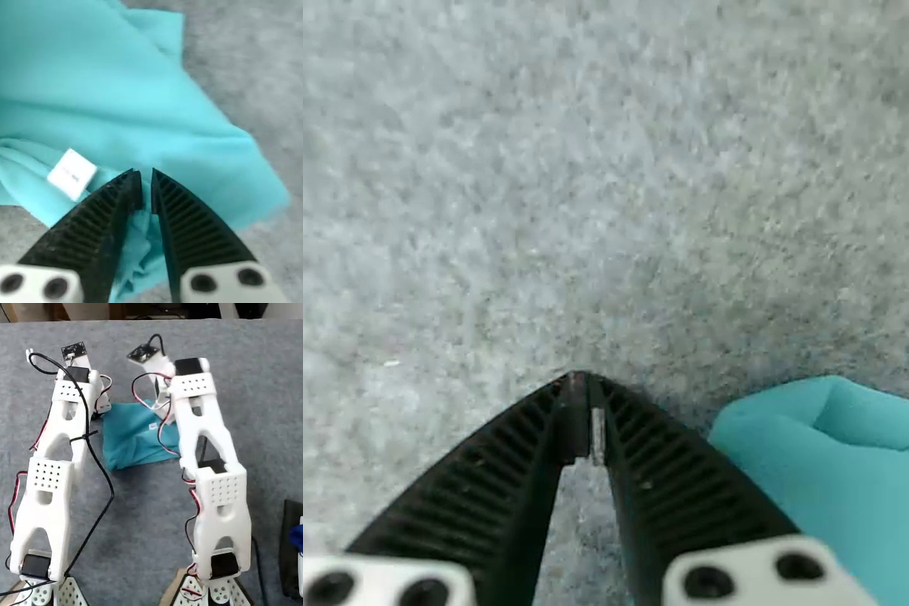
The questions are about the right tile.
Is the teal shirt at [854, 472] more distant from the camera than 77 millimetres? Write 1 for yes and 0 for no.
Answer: 1
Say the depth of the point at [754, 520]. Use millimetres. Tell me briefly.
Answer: It's 85 millimetres away.
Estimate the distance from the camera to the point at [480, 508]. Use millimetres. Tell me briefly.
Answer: Its depth is about 88 millimetres.
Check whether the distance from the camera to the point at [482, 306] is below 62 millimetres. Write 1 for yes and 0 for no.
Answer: 0
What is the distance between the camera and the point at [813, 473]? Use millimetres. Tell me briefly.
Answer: It's about 122 millimetres away.
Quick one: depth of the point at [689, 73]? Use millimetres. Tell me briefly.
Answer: 103 millimetres or so.
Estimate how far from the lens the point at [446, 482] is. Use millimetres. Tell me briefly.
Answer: About 94 millimetres from the camera.
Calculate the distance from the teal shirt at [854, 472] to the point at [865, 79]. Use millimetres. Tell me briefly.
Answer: Roughly 79 millimetres.
